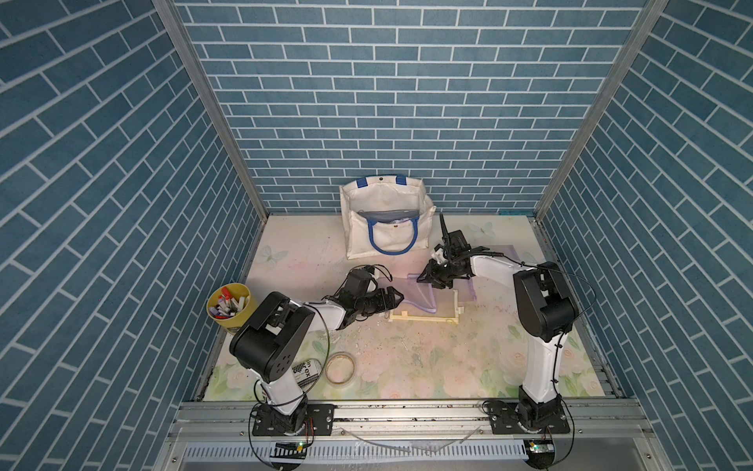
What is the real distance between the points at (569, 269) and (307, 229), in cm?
103.1
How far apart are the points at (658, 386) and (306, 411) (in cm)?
86.8
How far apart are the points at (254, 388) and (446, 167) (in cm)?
91.9
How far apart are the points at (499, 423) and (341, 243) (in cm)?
76.9
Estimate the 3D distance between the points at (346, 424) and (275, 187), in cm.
87.6
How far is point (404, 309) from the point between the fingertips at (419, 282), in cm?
10.5
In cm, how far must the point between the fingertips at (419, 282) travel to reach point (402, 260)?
12.9
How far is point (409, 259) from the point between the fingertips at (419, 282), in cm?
12.9
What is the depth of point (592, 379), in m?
0.83
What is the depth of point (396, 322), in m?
0.93
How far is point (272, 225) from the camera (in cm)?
121.7
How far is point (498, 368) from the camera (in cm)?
84.3
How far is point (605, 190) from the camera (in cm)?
89.6
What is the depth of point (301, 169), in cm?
109.5
